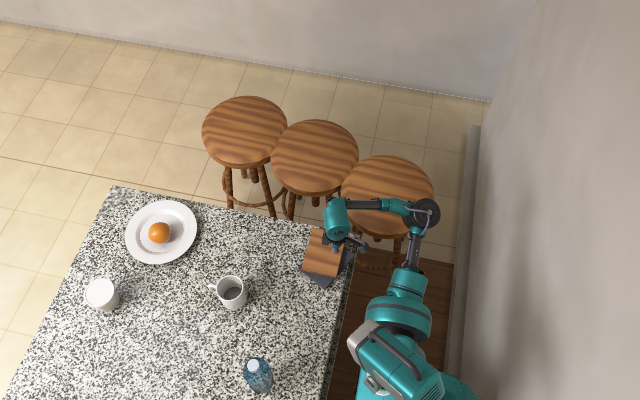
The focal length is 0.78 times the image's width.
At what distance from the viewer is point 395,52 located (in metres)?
3.100

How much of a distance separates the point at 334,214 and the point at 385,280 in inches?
53.37

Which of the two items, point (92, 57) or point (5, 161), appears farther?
point (92, 57)

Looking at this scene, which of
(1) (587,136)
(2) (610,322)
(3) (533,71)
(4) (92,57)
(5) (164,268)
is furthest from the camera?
(4) (92,57)

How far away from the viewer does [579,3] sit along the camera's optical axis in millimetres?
1651

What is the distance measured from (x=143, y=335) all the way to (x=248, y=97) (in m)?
1.248

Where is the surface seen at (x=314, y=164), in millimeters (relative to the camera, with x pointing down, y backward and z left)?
(-156, -2201, 24)

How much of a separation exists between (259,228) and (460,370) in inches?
48.63

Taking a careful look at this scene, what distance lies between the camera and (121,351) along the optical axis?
5.114 ft

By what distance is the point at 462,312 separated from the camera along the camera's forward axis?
96.97 inches

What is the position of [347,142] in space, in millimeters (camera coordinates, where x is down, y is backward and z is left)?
(-259, -2261, -124)

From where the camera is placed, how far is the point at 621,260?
1052mm

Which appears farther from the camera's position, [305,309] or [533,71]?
[533,71]

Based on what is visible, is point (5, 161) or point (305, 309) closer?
point (305, 309)

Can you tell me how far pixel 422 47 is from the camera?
3020mm

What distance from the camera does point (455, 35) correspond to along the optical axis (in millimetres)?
2893

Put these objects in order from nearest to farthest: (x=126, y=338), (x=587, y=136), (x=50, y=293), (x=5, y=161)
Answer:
(x=587, y=136) < (x=126, y=338) < (x=50, y=293) < (x=5, y=161)

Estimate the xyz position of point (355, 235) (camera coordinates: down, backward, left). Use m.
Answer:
(0.128, -1.803, -0.128)

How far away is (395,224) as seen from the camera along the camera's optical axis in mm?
2051

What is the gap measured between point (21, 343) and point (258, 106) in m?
1.663

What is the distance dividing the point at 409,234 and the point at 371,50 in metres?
1.939

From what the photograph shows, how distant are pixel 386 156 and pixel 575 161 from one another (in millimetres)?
924

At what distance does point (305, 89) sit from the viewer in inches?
131.21
